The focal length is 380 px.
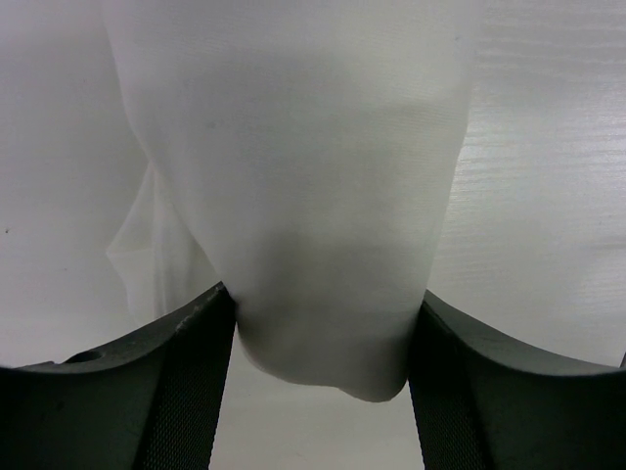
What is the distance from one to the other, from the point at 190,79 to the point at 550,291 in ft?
0.597

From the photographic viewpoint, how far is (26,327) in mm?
182

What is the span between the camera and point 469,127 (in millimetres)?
151

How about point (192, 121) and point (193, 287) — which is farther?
point (193, 287)

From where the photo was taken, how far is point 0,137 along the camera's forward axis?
0.477 ft

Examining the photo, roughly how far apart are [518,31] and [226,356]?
6.11 inches

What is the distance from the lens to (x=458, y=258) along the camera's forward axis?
0.175 metres

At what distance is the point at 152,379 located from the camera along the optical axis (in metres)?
0.075

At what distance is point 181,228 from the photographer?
0.530 feet

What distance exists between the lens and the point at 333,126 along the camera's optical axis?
0.333 ft

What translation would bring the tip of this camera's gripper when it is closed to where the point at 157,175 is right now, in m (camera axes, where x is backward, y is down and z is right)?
(0.000, -0.042, -0.061)

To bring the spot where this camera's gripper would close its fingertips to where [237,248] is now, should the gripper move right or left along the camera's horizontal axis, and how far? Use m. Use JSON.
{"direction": "left", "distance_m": 0.023}

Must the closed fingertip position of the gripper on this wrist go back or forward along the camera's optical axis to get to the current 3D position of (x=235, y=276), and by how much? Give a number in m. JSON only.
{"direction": "back", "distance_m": 0.029}

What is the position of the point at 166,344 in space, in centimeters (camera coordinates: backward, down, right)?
(-8.4, 2.4, -3.3)

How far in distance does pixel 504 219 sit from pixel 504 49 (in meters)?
0.069

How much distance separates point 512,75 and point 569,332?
13.4 centimetres

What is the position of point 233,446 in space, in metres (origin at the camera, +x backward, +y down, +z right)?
(-0.221, 0.122, -0.049)

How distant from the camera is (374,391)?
132 mm

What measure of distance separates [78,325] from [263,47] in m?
0.162

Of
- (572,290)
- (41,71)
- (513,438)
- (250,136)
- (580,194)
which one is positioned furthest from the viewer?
(572,290)

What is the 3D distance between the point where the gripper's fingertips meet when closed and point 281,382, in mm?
81

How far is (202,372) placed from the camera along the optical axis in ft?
0.344

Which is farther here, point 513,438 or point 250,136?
point 250,136

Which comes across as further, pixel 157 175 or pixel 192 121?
pixel 157 175

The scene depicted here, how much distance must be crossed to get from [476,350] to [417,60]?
0.258 feet

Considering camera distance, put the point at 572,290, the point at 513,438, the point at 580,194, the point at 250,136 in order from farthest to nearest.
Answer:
the point at 572,290 > the point at 580,194 > the point at 250,136 > the point at 513,438

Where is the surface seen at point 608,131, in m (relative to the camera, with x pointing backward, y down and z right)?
(-0.153, -0.042, 0.117)
